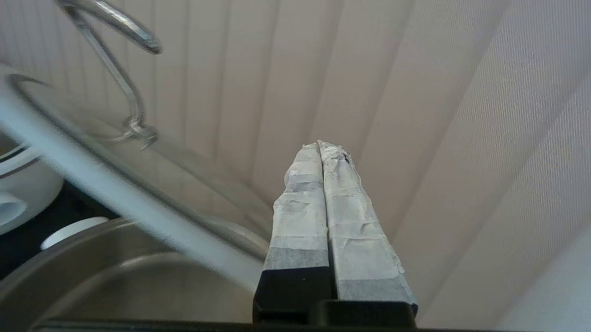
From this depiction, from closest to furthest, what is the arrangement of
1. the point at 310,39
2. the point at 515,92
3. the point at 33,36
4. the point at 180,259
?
the point at 515,92 → the point at 310,39 → the point at 180,259 → the point at 33,36

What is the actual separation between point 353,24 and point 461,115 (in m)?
0.136

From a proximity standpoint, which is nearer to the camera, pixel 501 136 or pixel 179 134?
pixel 501 136

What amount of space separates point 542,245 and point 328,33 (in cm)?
29.1

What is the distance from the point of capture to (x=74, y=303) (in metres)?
0.372

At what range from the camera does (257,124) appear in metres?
0.408

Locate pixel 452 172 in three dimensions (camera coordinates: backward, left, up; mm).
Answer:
(-294, -156, -5)

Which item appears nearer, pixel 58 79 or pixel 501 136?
pixel 501 136

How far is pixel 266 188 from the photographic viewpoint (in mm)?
447

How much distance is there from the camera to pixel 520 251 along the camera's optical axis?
0.932 ft

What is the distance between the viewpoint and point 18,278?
31.1 centimetres

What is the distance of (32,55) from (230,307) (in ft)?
2.409

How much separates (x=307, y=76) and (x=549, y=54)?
217 mm

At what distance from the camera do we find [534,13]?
224mm

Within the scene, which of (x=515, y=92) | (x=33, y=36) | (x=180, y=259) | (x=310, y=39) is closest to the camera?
(x=515, y=92)

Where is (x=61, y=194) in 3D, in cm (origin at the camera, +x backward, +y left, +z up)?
(-56.9, 45.1, -5.3)

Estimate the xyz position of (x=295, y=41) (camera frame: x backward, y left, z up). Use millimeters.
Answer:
(-335, 0, 141)

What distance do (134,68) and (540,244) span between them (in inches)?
23.74

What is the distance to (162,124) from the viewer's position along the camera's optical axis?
519mm

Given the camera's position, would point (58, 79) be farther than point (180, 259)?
Yes

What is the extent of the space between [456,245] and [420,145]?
11.7 centimetres

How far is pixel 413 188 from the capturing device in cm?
32.2

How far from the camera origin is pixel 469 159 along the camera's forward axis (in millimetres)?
282
